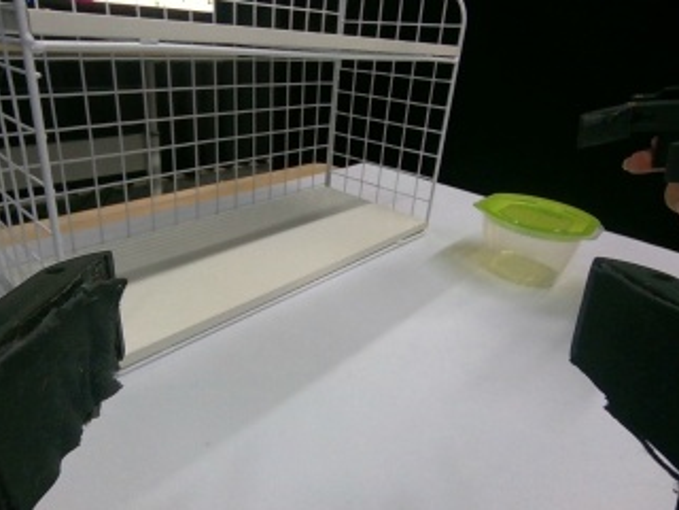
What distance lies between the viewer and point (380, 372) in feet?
1.023

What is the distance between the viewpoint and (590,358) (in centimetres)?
8.8

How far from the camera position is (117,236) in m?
0.420

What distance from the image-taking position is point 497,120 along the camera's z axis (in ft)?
2.974

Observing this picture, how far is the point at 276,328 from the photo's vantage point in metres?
0.344

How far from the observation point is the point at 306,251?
1.429 feet

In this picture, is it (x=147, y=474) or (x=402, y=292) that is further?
(x=402, y=292)

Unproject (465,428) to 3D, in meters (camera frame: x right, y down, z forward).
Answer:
(0.073, 0.102, 0.276)

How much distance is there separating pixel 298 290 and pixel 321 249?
0.213 feet

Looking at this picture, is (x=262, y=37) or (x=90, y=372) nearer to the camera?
(x=90, y=372)

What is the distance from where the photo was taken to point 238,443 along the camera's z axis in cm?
24.4

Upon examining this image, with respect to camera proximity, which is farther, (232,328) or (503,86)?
(503,86)

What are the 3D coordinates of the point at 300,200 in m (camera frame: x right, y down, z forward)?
(-0.049, -0.065, 0.557)

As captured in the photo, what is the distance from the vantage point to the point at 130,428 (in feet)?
0.794

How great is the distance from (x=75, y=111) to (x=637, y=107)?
1.707 m

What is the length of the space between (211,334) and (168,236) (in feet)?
0.478

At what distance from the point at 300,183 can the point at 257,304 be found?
0.293 meters

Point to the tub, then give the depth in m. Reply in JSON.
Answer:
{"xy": [533, 232], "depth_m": 0.418}
